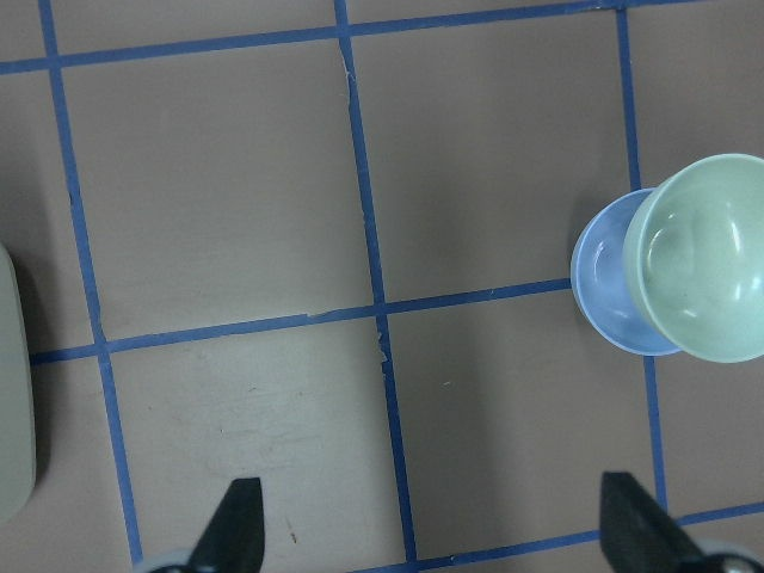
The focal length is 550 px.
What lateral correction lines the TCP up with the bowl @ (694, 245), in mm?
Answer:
249 to the right
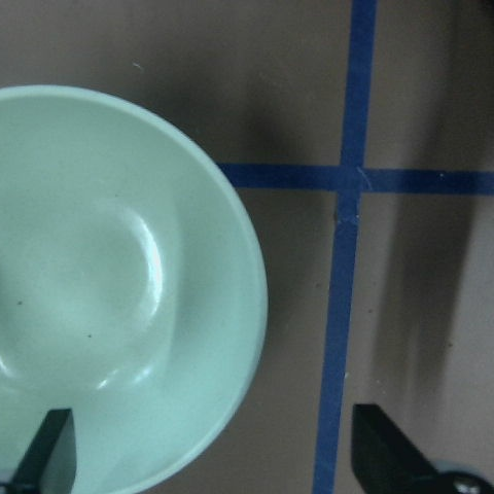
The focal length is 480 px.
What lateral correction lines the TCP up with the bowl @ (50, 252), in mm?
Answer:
64 to the left
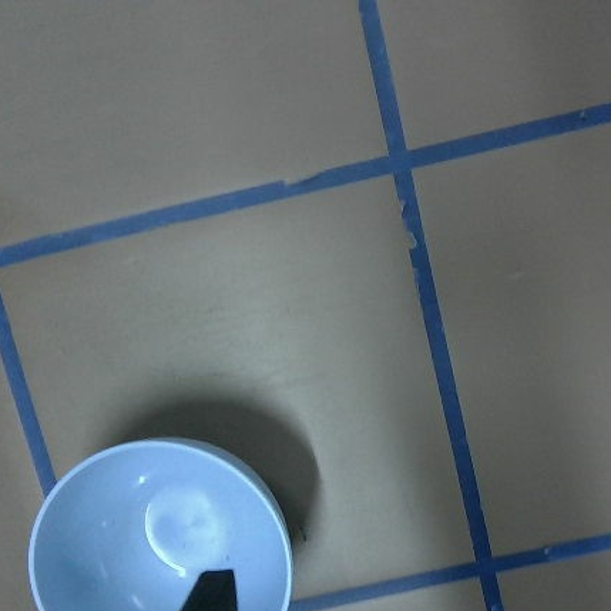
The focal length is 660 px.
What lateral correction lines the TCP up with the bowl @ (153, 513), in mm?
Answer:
146 to the left
